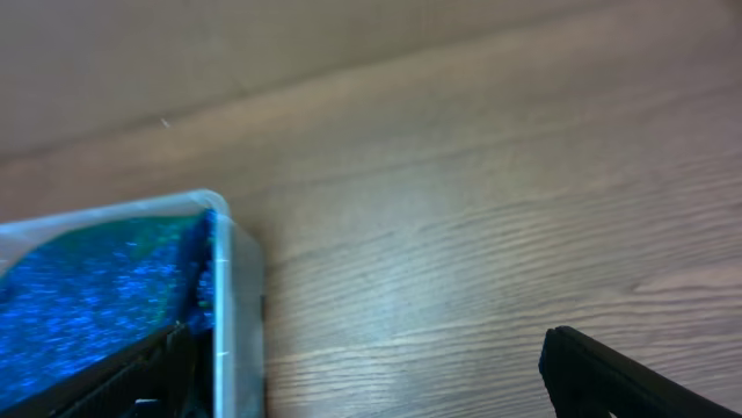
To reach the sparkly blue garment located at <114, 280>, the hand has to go left.
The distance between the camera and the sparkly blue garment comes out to 34.3 cm.
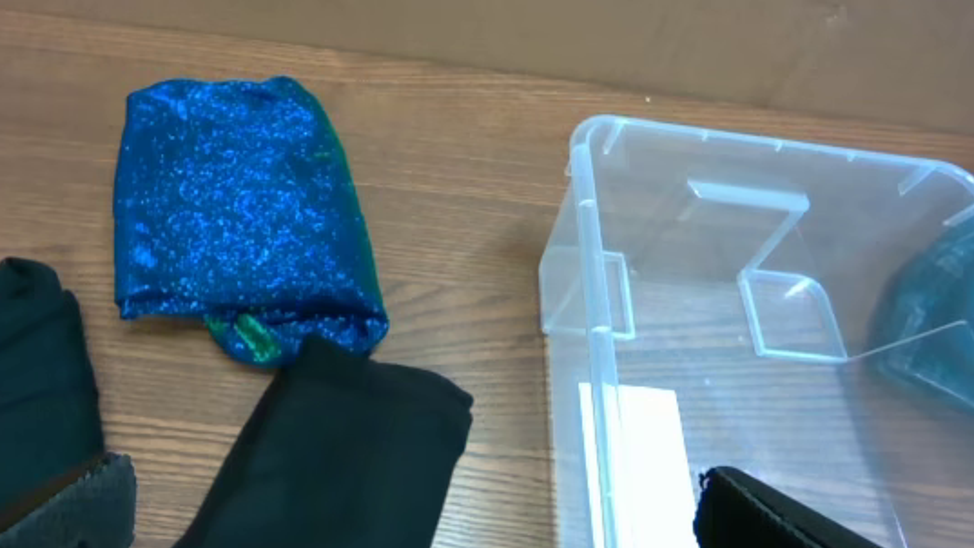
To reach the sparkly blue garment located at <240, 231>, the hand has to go left.
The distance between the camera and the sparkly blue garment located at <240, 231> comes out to 38.9 cm.
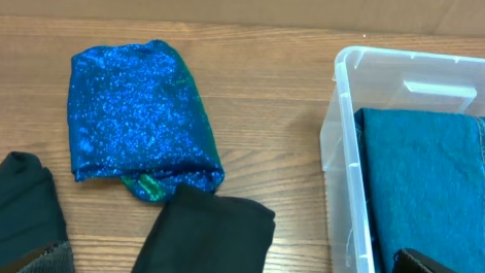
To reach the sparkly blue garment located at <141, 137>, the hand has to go left.
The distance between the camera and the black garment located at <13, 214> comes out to 35.8 cm.
